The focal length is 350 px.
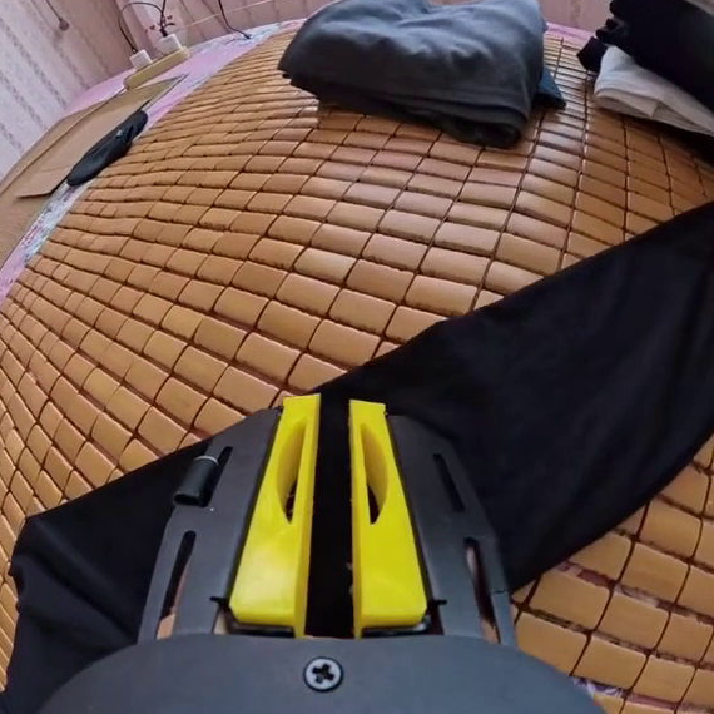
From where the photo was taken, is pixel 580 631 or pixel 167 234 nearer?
pixel 580 631

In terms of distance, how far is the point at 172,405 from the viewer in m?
0.249

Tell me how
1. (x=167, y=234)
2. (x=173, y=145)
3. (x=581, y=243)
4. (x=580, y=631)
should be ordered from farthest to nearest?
(x=173, y=145) > (x=167, y=234) > (x=581, y=243) > (x=580, y=631)

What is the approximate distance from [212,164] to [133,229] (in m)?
0.127

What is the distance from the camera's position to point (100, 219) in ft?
1.380

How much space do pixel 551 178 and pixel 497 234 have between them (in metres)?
0.098

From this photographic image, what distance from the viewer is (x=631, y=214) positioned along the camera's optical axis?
9.57 inches

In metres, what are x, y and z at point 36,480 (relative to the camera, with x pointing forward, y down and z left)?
(0.249, 0.114, 0.321)

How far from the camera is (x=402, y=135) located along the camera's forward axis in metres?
0.339

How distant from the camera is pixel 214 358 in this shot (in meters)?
0.260

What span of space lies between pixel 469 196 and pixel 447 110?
0.379 feet

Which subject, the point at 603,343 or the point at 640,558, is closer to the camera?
the point at 640,558

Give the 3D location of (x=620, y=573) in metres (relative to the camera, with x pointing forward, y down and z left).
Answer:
(0.140, 0.113, -0.149)

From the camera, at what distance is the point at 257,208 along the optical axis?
1.078 ft

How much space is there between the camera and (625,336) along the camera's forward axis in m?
0.193

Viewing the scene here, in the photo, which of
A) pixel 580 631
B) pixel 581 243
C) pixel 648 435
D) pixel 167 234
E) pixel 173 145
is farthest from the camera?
pixel 173 145

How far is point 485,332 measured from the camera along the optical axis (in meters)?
0.213

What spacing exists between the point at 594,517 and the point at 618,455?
0.127 ft

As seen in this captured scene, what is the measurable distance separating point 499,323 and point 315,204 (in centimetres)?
19.9

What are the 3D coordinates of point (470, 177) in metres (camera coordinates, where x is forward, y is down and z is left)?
(0.294, -0.164, -0.103)

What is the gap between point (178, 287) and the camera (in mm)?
305

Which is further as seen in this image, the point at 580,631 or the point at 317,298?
the point at 317,298

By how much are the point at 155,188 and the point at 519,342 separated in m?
0.473
